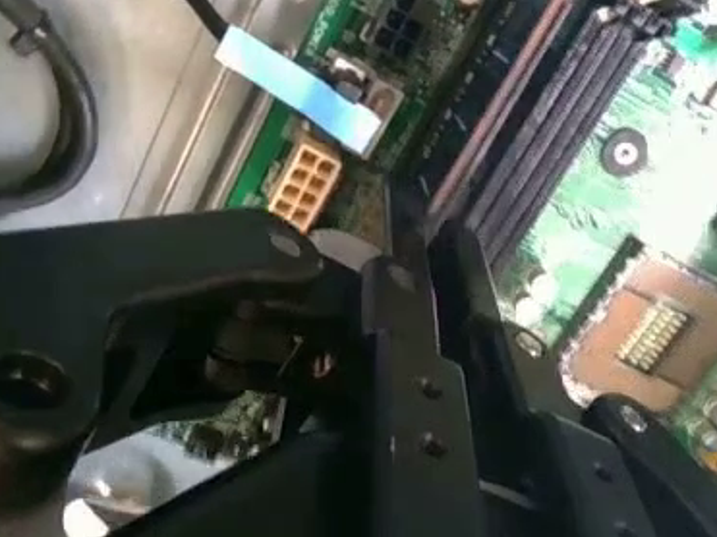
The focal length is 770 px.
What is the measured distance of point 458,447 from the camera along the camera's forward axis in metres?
0.084

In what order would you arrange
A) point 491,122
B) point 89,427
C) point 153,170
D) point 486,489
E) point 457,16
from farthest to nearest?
point 153,170 → point 457,16 → point 491,122 → point 486,489 → point 89,427

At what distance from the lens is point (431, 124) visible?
16.7 cm

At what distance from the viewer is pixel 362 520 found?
7.2cm

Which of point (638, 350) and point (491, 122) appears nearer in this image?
point (491, 122)

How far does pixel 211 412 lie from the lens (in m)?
0.105

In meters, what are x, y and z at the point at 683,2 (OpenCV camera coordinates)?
(0.065, -0.054, 0.150)

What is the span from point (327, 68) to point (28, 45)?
0.209ft

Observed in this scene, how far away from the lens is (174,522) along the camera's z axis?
69mm

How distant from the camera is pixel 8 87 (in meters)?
0.181

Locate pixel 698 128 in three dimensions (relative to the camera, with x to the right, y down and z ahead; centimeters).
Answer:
(8.2, -3.4, 18.1)

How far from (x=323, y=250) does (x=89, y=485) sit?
5.32 inches

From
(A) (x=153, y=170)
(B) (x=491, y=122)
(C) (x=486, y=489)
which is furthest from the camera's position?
(A) (x=153, y=170)

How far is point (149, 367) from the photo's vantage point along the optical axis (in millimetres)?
94

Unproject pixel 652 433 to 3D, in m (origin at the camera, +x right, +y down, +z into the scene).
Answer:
(0.044, 0.025, 0.112)

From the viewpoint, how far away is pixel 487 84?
15.0cm

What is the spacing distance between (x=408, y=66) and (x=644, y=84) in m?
0.056

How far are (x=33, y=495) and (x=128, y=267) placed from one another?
0.097 feet

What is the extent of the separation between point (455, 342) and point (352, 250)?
2.4cm

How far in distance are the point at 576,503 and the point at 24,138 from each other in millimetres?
158

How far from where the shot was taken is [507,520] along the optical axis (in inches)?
3.32

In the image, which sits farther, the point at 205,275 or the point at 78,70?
the point at 78,70

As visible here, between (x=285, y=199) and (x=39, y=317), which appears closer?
(x=39, y=317)
